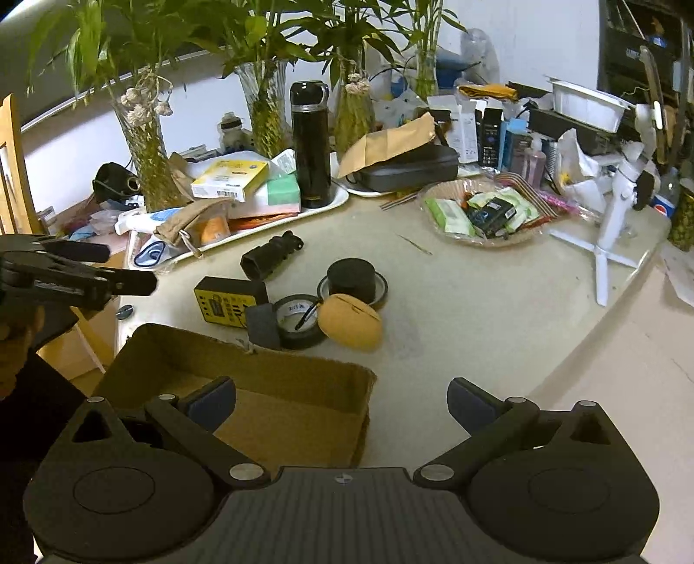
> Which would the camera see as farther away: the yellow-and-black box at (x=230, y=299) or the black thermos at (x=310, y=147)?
the black thermos
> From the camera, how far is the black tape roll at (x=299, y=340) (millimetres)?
around 346 millimetres
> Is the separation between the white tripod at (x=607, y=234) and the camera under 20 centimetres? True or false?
false
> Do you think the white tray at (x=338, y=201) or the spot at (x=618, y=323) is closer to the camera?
the spot at (x=618, y=323)
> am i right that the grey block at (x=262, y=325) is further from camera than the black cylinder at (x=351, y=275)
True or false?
false
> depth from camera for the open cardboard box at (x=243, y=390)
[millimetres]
around 308 millimetres
